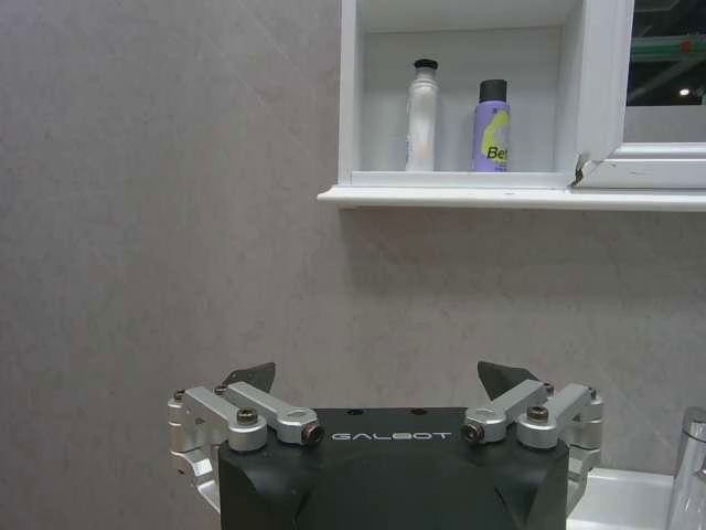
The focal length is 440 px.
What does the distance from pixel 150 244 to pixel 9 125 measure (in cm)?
31.1

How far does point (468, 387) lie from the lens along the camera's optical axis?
2.076 ft

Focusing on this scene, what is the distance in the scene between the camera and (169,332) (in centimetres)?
69.7

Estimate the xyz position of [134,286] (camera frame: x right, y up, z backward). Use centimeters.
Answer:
(-36.3, -2.7, -69.7)

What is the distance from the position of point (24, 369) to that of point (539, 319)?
85.6cm

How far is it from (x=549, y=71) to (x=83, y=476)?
988mm

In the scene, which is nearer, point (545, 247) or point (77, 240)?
point (545, 247)

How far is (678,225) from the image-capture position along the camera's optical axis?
0.567 m

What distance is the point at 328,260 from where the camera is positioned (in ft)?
2.127

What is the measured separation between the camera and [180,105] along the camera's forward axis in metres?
0.659

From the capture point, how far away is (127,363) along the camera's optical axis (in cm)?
71.2

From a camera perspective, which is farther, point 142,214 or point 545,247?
point 142,214

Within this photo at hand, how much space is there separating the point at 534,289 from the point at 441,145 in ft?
0.794

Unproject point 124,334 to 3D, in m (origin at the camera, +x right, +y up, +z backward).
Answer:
(-0.386, -0.106, -0.708)

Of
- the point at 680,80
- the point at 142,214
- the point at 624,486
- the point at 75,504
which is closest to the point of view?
the point at 680,80

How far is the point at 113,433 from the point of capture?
72.9 centimetres

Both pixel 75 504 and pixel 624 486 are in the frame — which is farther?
pixel 75 504

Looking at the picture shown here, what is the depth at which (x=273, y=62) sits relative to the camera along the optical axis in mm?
636

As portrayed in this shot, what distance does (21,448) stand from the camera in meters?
0.758

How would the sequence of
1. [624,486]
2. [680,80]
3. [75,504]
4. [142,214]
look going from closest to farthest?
[680,80] < [624,486] < [142,214] < [75,504]

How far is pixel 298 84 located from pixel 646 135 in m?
0.479

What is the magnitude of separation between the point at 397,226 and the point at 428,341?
17.5cm

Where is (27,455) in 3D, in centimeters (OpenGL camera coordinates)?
(-58.9, -33.2, -75.8)
